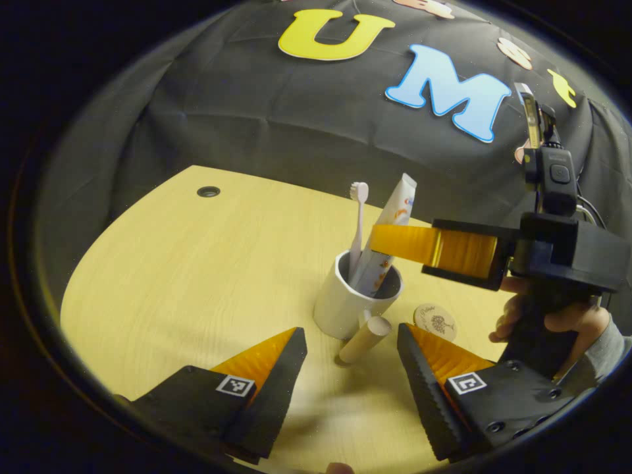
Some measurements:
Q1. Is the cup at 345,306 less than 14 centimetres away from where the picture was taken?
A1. No.

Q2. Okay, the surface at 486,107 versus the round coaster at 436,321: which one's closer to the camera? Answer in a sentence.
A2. Looking at the surface at 486,107 and the round coaster at 436,321, the camera sits closer to the round coaster at 436,321.

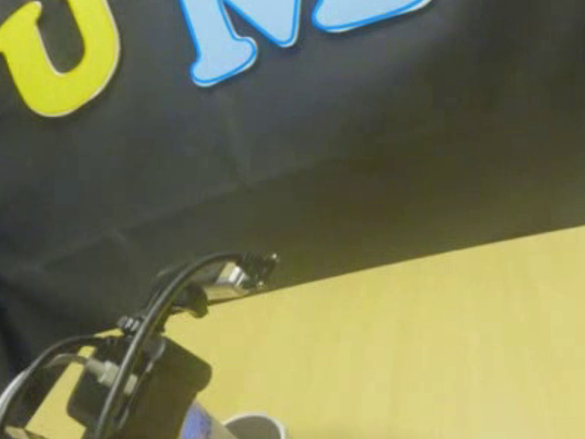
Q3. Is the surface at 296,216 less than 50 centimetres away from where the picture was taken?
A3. No.

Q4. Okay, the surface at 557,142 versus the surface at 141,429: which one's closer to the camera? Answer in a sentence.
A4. Looking at the surface at 557,142 and the surface at 141,429, the camera sits closer to the surface at 141,429.

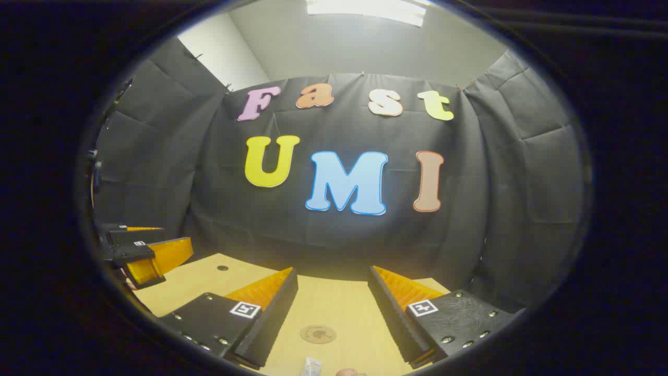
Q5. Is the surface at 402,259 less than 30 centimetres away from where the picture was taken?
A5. No.

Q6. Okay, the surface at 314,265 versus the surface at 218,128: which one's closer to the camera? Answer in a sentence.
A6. Looking at the surface at 314,265 and the surface at 218,128, the camera sits closer to the surface at 314,265.

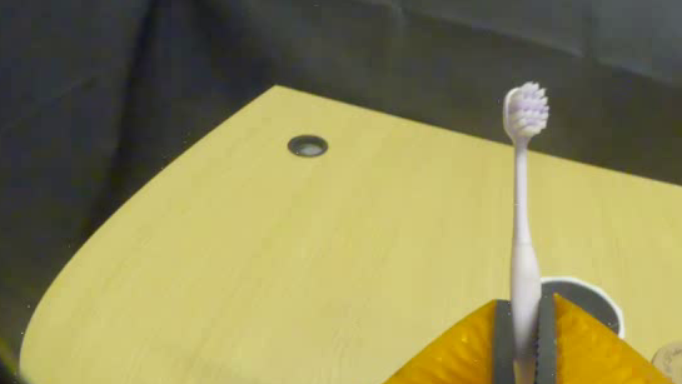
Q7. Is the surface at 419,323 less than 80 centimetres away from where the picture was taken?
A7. Yes.

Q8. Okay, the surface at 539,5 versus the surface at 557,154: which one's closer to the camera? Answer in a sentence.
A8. Looking at the surface at 539,5 and the surface at 557,154, the camera sits closer to the surface at 539,5.

